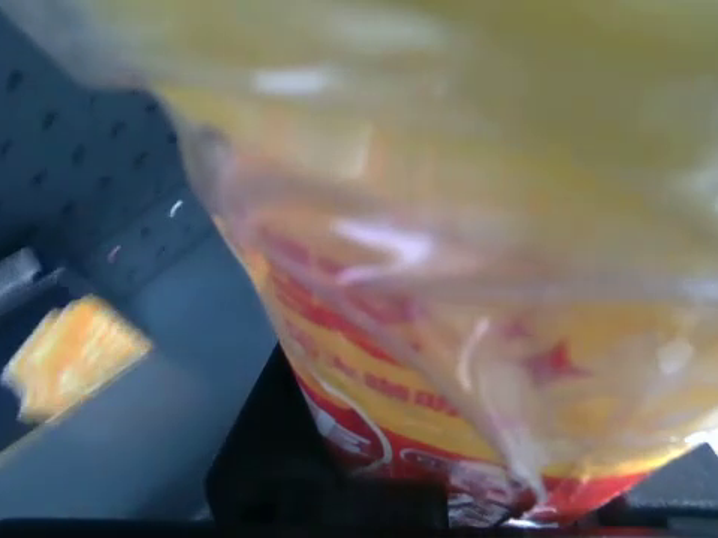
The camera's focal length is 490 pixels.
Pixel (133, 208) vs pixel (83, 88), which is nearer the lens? pixel (83, 88)
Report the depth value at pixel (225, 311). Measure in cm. 39.4 cm
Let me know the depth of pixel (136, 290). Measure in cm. 40.2 cm
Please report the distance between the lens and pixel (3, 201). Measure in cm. 29.5 cm
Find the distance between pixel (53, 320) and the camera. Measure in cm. 30.3 cm
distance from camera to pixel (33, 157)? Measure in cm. 29.3 cm
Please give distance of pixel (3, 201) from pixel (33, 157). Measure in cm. 3.0 cm
